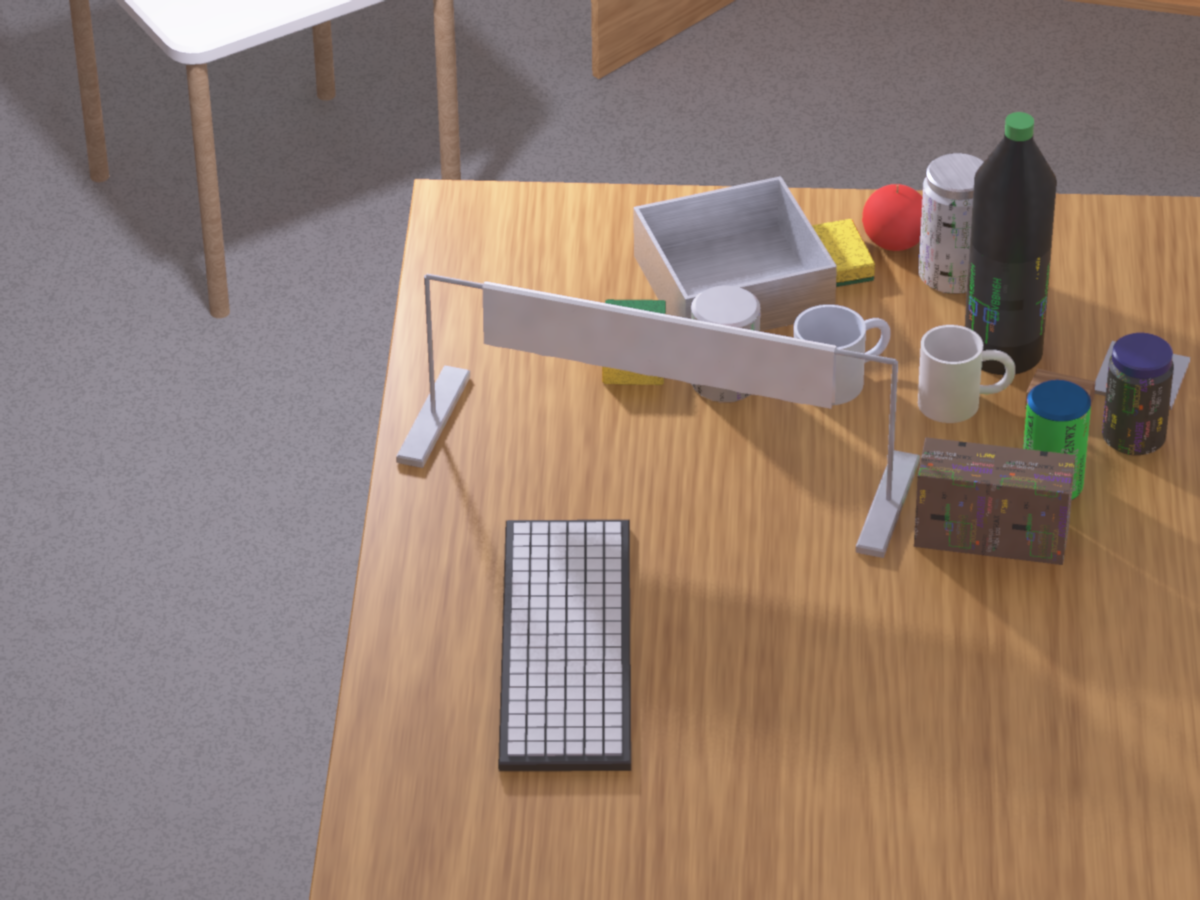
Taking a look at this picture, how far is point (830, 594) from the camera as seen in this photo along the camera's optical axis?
3.974 metres

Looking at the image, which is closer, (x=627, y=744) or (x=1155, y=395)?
(x=627, y=744)

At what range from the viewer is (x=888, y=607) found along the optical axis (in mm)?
3958

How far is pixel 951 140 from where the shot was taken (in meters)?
5.740

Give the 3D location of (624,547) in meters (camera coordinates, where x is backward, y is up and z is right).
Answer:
(-4.011, -0.101, 0.025)

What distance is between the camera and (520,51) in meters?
5.927

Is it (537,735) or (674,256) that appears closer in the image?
(537,735)

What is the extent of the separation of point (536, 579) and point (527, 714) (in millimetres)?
194

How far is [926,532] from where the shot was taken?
13.157 feet

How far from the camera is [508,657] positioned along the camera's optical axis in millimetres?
3888

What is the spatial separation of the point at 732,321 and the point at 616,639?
424mm

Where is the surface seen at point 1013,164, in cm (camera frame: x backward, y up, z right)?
(-407.8, 30.1, 43.5)

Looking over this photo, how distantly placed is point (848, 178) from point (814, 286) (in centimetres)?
140.9

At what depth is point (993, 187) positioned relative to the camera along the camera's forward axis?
4092 millimetres

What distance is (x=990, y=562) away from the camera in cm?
400.8

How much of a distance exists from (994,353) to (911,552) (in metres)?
0.267

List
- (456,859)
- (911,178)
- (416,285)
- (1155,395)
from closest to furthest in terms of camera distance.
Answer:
(456,859) → (1155,395) → (416,285) → (911,178)

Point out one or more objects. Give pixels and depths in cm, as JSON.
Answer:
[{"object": "mug", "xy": [955, 373], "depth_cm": 413.3}, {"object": "keyboard", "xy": [566, 647], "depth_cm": 389.8}]
